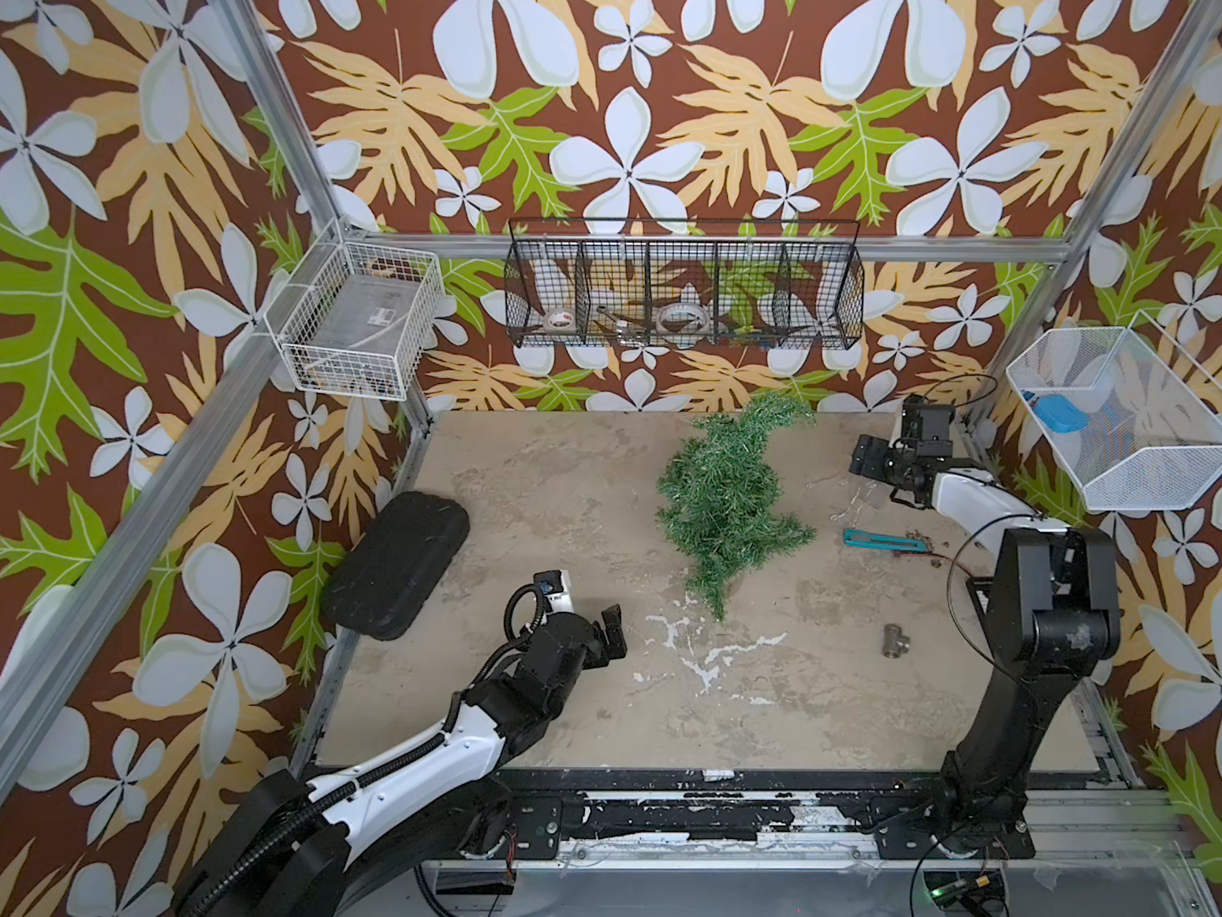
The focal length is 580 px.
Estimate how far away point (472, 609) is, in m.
0.966
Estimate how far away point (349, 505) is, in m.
1.006
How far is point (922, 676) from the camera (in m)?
0.891
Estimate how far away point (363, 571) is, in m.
0.929
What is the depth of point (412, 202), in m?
0.914
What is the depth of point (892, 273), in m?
1.013
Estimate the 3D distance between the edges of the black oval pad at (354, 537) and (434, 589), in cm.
16.5
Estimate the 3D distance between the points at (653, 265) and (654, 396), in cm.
33.5
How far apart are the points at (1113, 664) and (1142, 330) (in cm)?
50.0
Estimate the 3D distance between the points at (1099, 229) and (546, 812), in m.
1.204
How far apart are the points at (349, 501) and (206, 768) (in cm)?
44.5
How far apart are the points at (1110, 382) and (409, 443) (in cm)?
128.9
